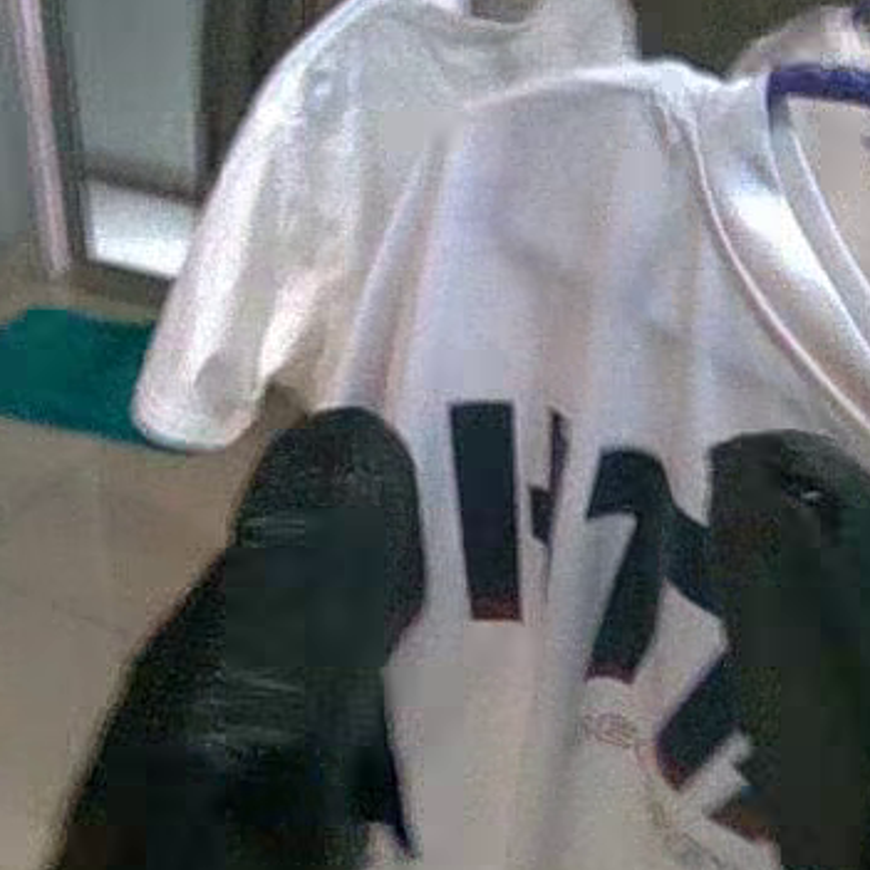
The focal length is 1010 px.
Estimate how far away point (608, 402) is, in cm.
28.1
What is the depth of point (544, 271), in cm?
28.9
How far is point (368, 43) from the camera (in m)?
0.580
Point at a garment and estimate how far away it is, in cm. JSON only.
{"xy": [333, 135], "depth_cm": 56.7}
